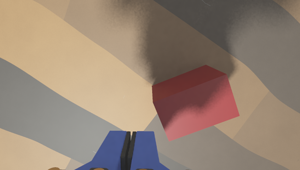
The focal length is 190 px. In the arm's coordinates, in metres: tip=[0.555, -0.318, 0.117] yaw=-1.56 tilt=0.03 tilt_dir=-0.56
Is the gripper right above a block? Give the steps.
Block: pixel (194, 101)
Spot straight below the gripper: (138, 108)
Gap right in the image ~ 0.035 m
Gap up in the image ~ 0.021 m
Image right, in the arm's axes = (cos(yaw), sin(yaw)) = (cos(-1.56), sin(-1.56)) = (0.011, -1.000)
Image up, in the arm's axes = (-sin(yaw), cos(yaw)) = (1.000, 0.011)
Move = gap right * image right + gap up * image up = 0.035 * (0.011, -1.000) + 0.021 * (1.000, 0.011) = (0.021, -0.035) m
Goal = tip + move = (0.555, -0.318) + (0.021, -0.035) = (0.576, -0.353) m
Distance to move = sqrt(0.021**2 + (-0.035)**2) = 0.041 m
Lined up (within 0.02 m)? 0.041 >= 0.02, so no
